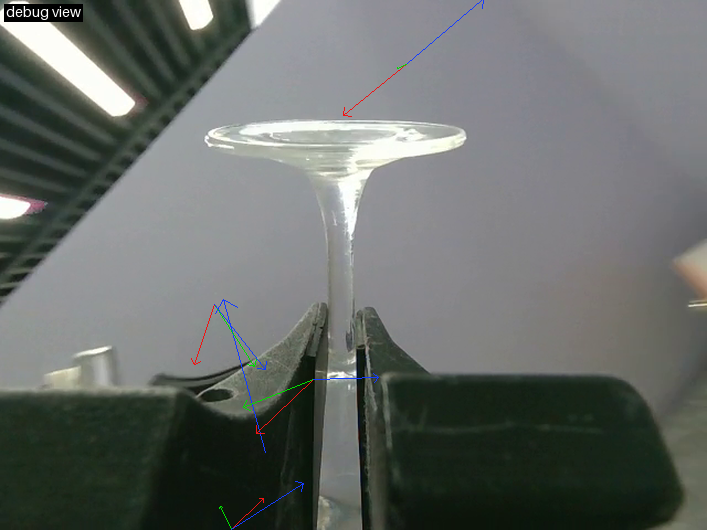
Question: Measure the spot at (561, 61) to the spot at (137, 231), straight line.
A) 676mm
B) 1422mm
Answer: A)

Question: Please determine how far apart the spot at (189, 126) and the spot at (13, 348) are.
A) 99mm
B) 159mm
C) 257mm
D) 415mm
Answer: D)

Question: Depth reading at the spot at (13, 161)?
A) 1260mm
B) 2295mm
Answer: B)

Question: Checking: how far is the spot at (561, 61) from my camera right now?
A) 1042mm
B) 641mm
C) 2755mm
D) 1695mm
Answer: B)

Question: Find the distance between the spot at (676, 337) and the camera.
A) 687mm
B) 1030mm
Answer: A)

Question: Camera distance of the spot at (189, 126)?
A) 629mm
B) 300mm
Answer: A)

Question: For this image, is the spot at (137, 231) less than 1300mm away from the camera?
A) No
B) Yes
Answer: B)

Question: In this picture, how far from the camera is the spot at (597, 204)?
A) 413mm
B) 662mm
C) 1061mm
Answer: B)

